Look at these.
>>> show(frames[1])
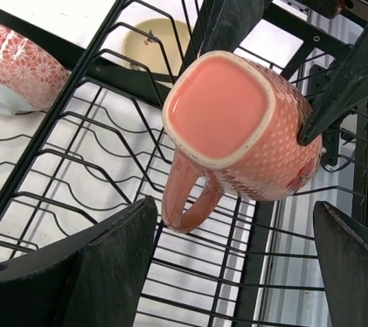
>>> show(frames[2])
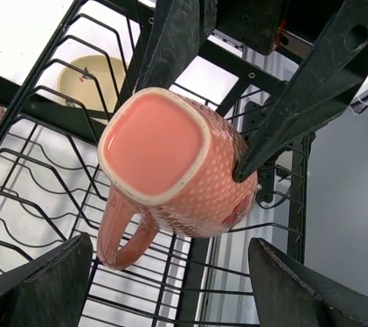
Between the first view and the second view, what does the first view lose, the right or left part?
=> right
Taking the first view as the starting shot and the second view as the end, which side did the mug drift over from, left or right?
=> right
